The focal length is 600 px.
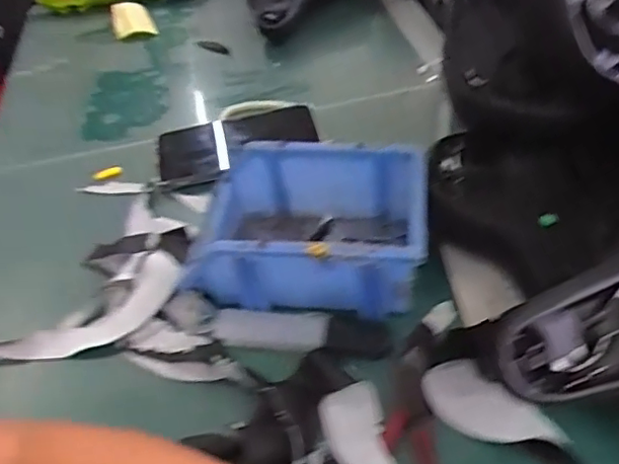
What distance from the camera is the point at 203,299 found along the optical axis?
1.528ft

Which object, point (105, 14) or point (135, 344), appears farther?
point (105, 14)

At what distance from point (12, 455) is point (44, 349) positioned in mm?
173

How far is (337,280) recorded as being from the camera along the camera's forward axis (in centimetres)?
41.8

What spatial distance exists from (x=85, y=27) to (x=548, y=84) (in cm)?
73.2

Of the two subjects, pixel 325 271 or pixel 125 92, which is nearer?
pixel 325 271

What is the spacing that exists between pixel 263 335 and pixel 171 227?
14.2 centimetres

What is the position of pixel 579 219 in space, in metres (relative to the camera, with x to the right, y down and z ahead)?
(0.197, -0.009, 0.432)

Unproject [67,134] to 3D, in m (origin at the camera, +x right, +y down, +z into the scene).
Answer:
(-0.278, -0.112, 0.686)

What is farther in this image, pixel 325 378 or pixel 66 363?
pixel 66 363

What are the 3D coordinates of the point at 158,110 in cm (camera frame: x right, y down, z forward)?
(-17.2, -13.8, 68.2)

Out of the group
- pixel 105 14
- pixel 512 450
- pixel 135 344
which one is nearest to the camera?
pixel 512 450

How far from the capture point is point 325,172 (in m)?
0.49

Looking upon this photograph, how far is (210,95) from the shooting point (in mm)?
708

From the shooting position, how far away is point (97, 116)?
69.3 cm

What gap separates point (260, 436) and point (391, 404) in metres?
0.09

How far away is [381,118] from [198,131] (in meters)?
0.20

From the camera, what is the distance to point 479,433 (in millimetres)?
371

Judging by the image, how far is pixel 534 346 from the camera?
291mm

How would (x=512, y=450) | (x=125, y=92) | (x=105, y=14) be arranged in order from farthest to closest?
(x=105, y=14), (x=125, y=92), (x=512, y=450)

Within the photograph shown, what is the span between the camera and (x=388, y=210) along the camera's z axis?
50.7 centimetres

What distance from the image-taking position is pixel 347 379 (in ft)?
1.32

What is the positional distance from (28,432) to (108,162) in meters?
0.37
